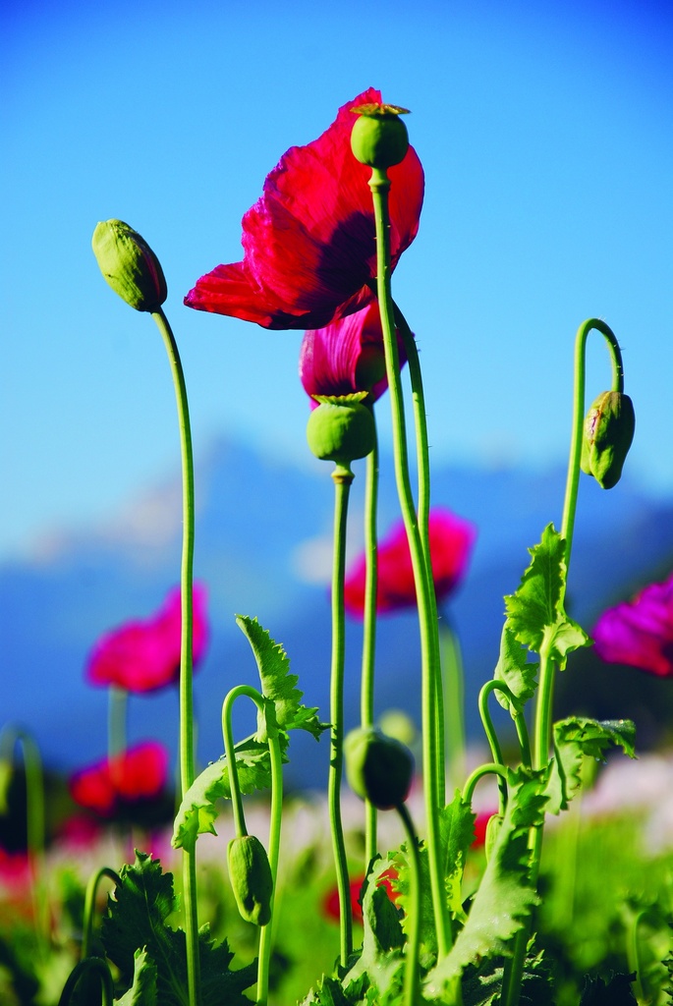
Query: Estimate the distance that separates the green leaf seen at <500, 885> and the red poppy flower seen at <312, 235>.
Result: ~20.5cm
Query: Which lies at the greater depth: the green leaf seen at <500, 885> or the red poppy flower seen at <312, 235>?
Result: the red poppy flower
